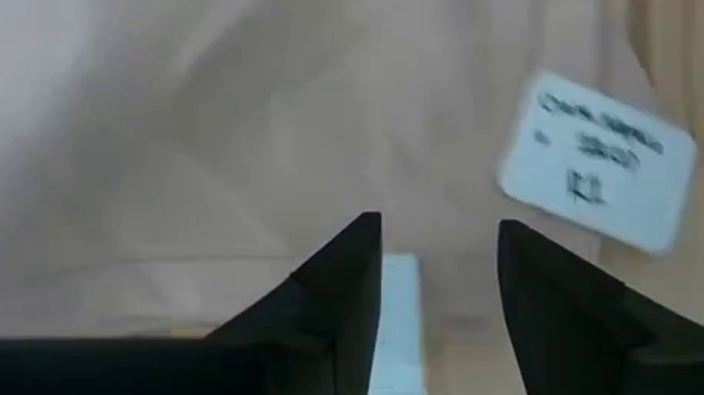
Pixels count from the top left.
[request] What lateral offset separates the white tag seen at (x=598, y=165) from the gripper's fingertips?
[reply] Right by 4.1 centimetres
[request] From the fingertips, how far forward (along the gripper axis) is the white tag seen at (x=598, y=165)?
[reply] 2.1 centimetres
